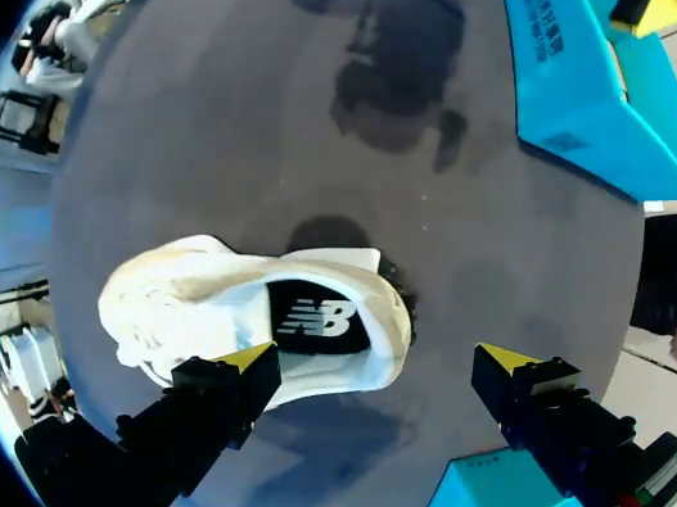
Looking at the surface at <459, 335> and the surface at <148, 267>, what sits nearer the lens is the surface at <148, 267>.
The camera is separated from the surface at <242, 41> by 22 cm.
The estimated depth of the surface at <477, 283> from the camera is 24 cm.
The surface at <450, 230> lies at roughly 23 cm from the camera.
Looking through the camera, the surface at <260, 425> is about 25 cm away.
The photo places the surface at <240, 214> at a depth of 23 cm.
